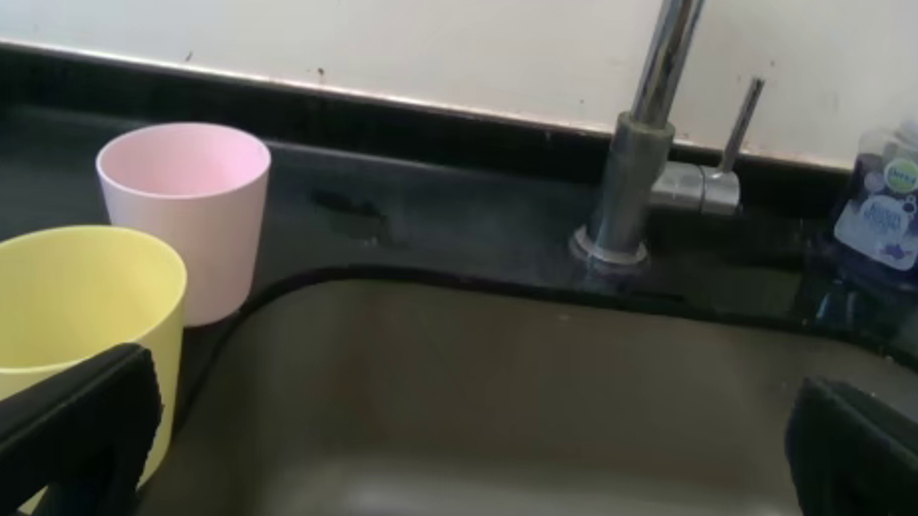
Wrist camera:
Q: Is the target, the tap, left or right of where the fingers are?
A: right
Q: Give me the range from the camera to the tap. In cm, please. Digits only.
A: 38.1
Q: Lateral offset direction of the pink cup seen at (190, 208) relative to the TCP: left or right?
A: left
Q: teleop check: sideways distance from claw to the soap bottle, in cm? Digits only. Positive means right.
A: 28.5
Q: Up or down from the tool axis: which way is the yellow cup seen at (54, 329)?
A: down
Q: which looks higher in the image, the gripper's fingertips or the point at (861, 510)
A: the gripper's fingertips
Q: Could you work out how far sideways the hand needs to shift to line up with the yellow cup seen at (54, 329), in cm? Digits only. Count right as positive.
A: -16.2
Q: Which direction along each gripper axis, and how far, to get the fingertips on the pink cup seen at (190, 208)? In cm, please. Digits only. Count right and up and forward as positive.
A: (-12.6, -7.3, 16.7)
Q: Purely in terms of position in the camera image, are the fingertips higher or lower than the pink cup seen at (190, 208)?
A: lower
